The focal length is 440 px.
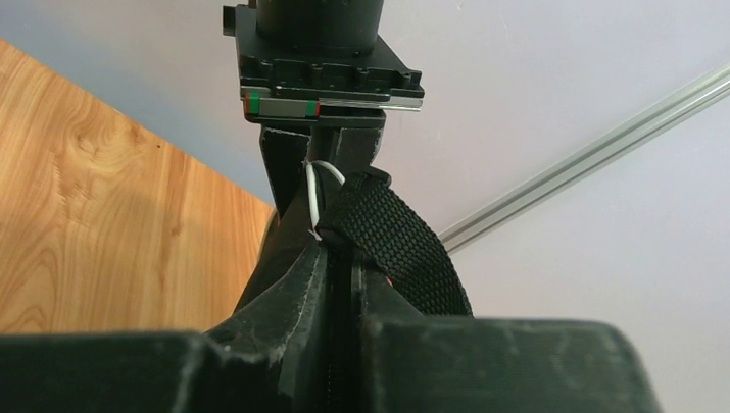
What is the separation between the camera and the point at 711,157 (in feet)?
1.95

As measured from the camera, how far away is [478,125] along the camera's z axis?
58.4 cm

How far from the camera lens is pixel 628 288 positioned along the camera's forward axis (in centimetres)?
58.2

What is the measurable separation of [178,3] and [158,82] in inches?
3.29

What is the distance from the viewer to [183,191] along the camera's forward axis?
431 mm

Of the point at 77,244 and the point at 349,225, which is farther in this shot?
the point at 77,244

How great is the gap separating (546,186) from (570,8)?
28.7 centimetres

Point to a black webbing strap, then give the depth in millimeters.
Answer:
(403,246), 119 millimeters

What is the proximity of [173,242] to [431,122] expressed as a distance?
340 millimetres

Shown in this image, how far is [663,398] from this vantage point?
51.1 cm

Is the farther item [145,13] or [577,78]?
[577,78]

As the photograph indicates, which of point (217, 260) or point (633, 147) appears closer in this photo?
point (217, 260)

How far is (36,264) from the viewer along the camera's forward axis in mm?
273

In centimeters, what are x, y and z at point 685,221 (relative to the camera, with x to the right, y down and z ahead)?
(42.3, 2.0, 57.8)

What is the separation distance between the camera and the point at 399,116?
21.29 inches

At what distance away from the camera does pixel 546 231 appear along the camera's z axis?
0.68 metres

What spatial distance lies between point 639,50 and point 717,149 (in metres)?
0.18

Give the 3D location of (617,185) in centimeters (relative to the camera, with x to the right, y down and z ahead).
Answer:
(37.4, -3.2, 65.0)
